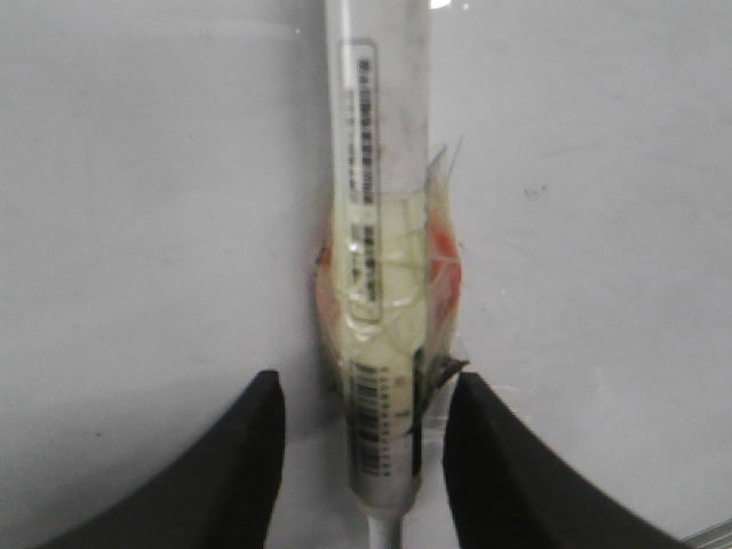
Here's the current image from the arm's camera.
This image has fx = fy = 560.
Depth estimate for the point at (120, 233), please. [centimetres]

roughly 10.7 cm

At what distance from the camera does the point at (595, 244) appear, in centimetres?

roughly 13.0 cm

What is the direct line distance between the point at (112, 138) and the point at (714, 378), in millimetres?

roughly 155 mm

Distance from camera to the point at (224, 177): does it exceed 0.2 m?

nope

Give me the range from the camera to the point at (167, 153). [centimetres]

roughly 10.6 cm

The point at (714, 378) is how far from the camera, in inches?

roughly 5.9 in

